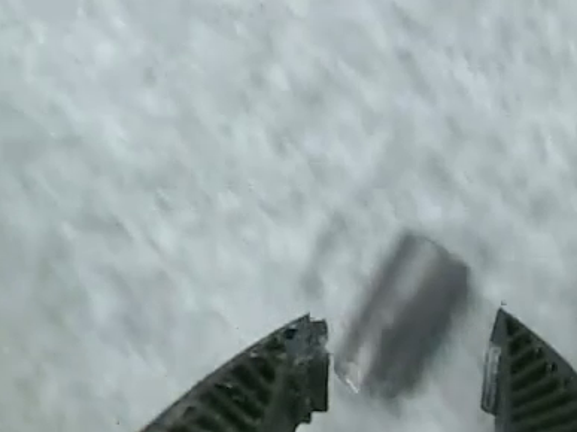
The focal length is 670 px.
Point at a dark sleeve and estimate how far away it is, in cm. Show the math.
Location: (412, 289)
Opposite edges: (355, 390), (446, 250)
Apparent span = sqrt((446 - 355)^2 + (390 - 250)^2) = 167 px
Actual span ≈ 3.8 cm
Distance = focal length * actual span / apparent span = 670 * 3.8 / 167 = 15.2 cm
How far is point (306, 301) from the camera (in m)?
0.154
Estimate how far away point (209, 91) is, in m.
0.151
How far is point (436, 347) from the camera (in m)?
0.153
